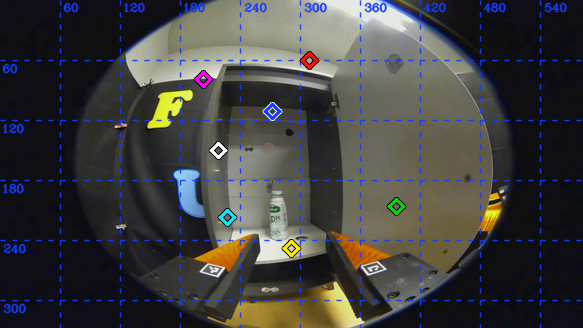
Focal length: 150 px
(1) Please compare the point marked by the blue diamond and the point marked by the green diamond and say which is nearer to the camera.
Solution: the point marked by the green diamond
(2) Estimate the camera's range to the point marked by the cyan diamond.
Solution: 45.4 centimeters
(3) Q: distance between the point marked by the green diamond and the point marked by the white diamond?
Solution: 46.8 centimeters
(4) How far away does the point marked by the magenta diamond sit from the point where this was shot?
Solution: 72.1 centimeters
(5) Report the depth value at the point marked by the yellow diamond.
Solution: 38.8 centimeters
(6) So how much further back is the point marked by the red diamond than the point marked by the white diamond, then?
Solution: 109.3 centimeters
